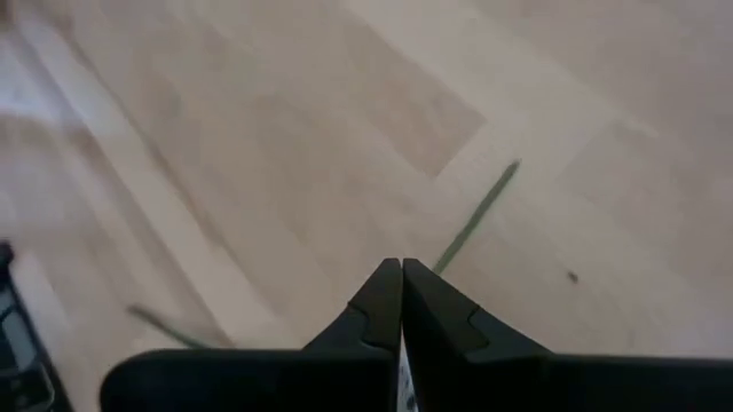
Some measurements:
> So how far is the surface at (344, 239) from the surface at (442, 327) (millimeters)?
Approx. 182 millimeters.
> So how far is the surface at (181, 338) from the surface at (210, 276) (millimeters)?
Approx. 57 millimeters.
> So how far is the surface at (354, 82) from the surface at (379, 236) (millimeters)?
Approx. 106 millimeters.
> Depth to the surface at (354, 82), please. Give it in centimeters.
Approx. 25.2 centimeters.
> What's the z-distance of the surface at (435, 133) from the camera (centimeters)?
Approx. 22.8 centimeters.
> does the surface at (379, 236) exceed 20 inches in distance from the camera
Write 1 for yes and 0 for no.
0
